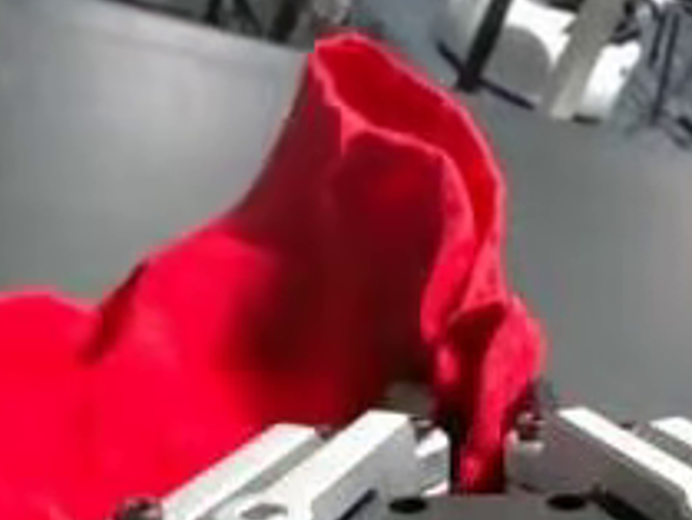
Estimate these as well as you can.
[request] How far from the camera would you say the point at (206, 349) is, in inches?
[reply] It's roughly 11.8 inches from the lens.
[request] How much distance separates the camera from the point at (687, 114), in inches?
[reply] The point at (687, 114) sits about 133.6 inches away.
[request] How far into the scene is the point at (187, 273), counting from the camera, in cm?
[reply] Around 30.6 centimeters.
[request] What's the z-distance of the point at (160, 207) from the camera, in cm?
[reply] I'd say 45.0 centimeters.
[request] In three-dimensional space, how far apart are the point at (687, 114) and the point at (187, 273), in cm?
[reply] They're about 332.3 centimeters apart.
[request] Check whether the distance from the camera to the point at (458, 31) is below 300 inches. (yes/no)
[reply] Yes
